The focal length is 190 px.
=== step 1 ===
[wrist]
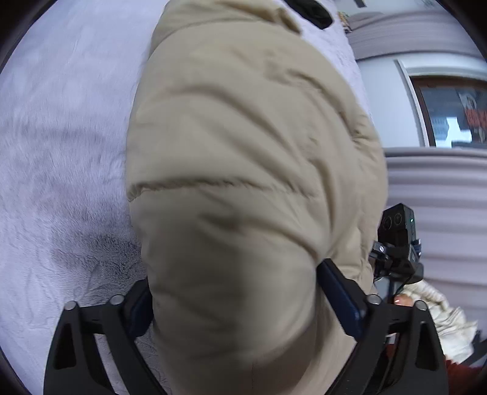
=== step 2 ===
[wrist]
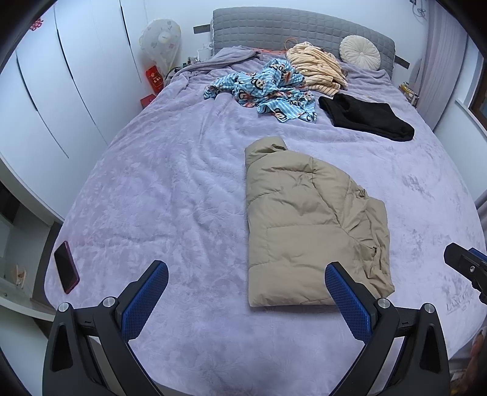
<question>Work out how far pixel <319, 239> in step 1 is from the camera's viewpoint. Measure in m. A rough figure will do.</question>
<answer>Roughly 0.10 meters.</answer>
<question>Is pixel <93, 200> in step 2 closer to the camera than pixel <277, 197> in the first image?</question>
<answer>No.</answer>
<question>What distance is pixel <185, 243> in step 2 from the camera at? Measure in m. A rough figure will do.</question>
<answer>Roughly 0.40 meters.</answer>
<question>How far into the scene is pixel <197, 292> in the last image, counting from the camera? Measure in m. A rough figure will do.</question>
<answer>Roughly 0.34 meters.</answer>
